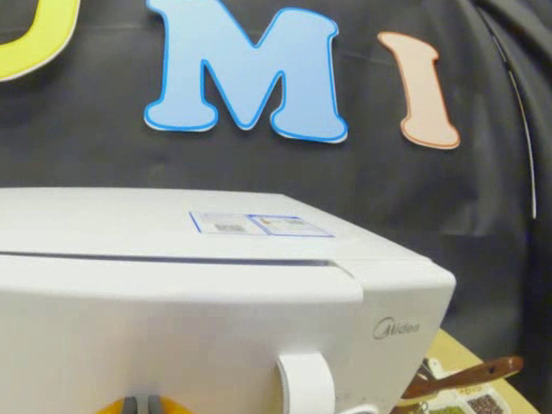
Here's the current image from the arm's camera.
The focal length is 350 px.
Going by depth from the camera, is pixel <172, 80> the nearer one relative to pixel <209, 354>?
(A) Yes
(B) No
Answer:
B
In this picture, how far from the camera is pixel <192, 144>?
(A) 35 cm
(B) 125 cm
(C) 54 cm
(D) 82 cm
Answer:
C
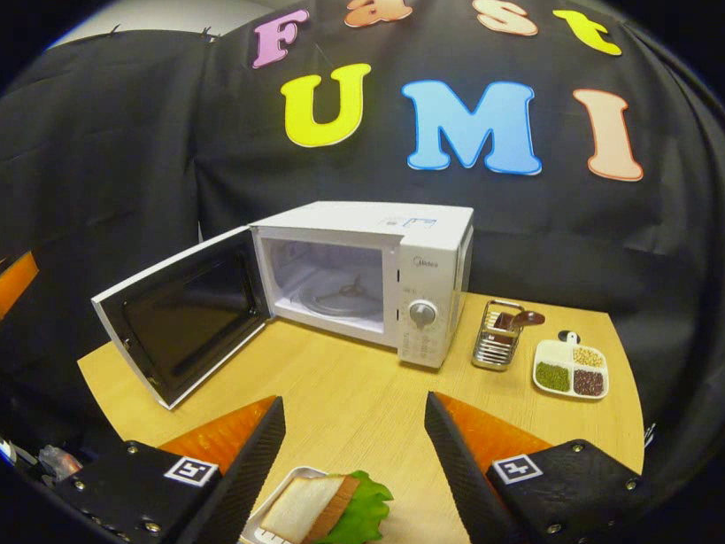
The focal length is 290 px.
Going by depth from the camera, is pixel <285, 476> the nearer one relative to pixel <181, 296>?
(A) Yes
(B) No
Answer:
A
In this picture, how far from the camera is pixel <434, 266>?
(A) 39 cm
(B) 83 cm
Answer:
A
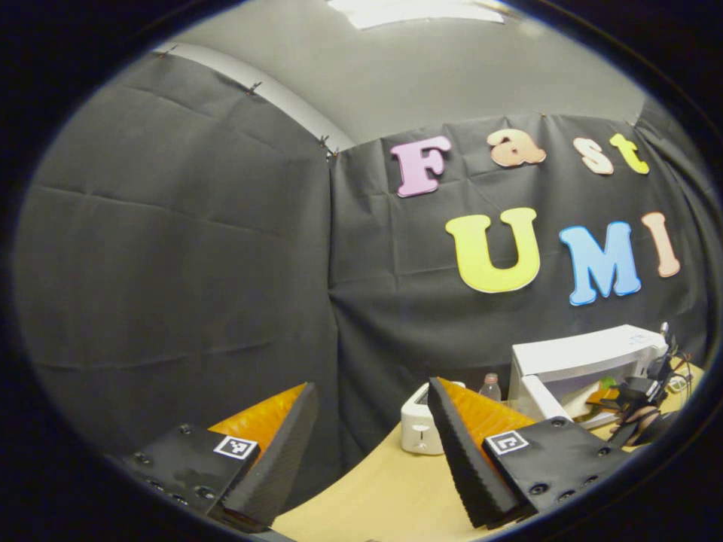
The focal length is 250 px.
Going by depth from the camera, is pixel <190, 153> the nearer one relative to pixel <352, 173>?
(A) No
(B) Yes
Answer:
B
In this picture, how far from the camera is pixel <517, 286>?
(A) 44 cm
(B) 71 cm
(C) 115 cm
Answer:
B
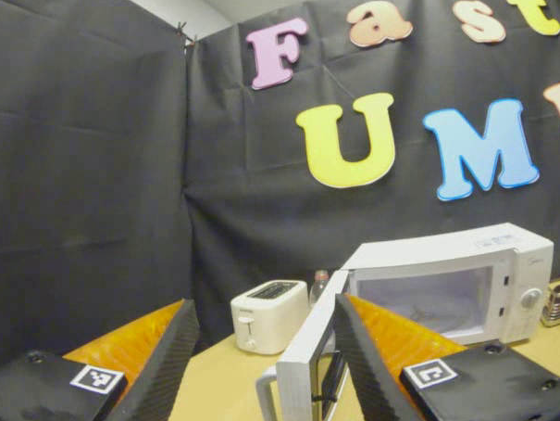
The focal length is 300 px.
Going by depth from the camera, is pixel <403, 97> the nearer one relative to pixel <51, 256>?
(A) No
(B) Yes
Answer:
A
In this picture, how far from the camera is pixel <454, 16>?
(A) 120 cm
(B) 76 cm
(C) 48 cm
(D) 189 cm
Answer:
B
